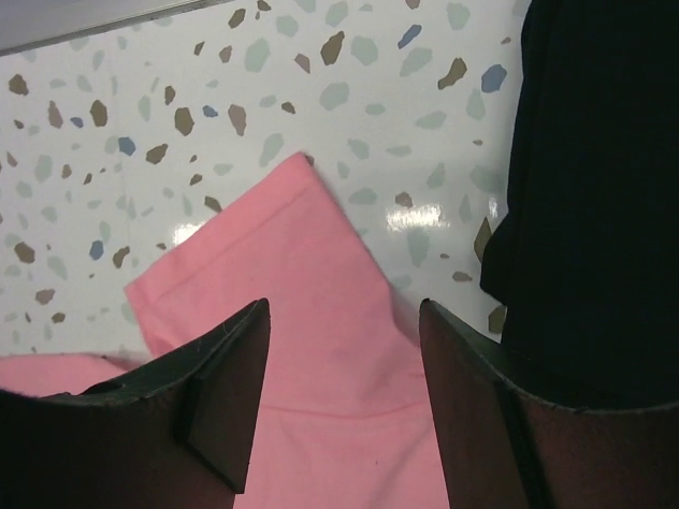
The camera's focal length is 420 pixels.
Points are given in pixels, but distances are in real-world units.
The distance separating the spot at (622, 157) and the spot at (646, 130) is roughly 0.014 metres.
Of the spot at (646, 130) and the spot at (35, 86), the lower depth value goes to the spot at (646, 130).
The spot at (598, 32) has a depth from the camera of 0.190 metres.
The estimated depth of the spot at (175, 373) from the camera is 0.083 metres.
